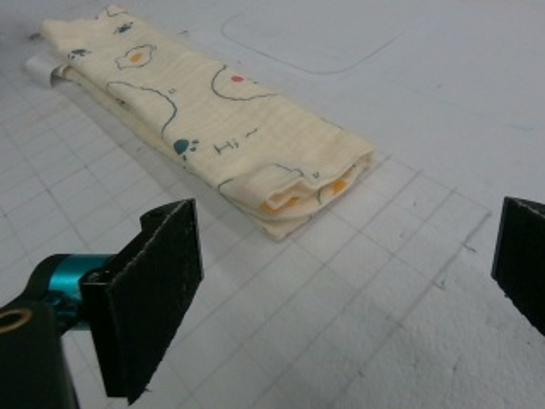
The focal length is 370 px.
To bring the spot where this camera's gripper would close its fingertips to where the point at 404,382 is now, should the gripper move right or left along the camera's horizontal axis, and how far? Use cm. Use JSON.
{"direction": "right", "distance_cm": 2.6}

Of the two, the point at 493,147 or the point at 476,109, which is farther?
the point at 476,109

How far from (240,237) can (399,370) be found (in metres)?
0.090

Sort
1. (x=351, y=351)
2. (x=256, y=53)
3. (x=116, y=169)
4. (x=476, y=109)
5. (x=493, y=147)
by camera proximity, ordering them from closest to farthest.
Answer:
(x=351, y=351), (x=493, y=147), (x=476, y=109), (x=116, y=169), (x=256, y=53)

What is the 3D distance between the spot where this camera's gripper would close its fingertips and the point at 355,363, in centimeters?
5.6

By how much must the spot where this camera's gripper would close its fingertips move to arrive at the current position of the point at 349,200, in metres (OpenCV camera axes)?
(0.019, -0.009, 0.069)

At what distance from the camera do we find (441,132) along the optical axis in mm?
199

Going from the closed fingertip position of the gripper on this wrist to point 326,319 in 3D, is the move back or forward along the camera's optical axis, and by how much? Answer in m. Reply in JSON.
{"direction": "forward", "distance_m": 0.033}

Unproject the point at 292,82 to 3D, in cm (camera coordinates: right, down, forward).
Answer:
(1.4, -8.4, 25.5)

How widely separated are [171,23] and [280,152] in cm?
24.2

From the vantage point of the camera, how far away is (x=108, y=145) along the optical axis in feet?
0.804

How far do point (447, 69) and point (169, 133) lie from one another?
0.595ft

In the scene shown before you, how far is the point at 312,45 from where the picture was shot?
0.283 m

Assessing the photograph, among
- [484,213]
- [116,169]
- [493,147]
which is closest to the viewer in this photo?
[484,213]

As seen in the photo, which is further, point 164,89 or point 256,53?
point 256,53

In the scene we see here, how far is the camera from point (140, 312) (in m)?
0.073

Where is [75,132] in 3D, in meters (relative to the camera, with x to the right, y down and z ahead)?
(-0.131, -0.049, 0.261)

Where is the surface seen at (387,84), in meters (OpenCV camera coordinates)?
(0.075, -0.079, 0.236)

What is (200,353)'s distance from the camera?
5.75 inches

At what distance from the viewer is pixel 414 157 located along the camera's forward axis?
190 mm

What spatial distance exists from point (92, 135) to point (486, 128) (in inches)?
9.60

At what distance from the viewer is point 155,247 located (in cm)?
8.1

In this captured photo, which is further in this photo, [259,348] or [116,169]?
[116,169]

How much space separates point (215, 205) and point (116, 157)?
0.270 ft

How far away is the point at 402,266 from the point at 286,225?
0.177 ft

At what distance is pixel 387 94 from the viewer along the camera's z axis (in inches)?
9.01

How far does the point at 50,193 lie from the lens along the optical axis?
0.225 meters
